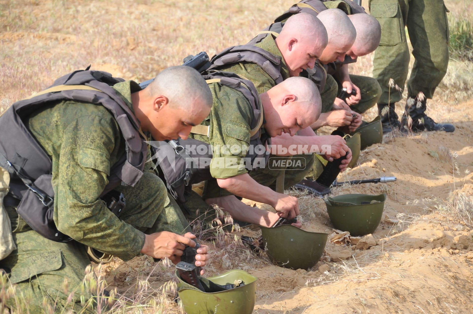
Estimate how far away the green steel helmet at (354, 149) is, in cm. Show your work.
Edges: (348, 134), (353, 167)
True span ~ 34.9 cm
Span in the image = sqrt((353 - 348)**2 + (167 - 134)**2) = 33 px
Focal length ~ 940 px
Distance from the camera = focal length * true span / span in the image = 940 * 34.9 / 33 = 994.1 cm
